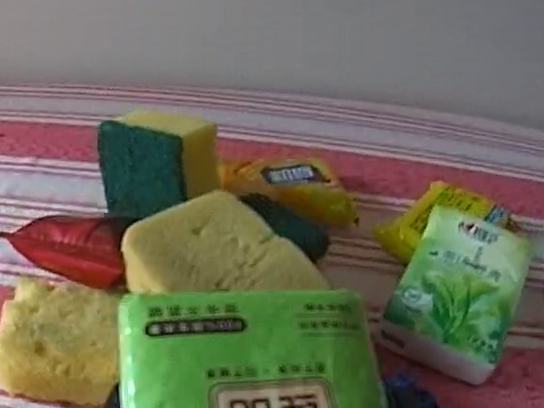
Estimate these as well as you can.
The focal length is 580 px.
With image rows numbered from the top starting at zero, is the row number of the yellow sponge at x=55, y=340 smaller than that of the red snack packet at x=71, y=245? no
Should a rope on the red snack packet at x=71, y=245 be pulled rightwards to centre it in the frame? yes
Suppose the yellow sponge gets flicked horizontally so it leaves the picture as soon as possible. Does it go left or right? left
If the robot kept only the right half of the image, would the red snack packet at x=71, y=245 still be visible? no
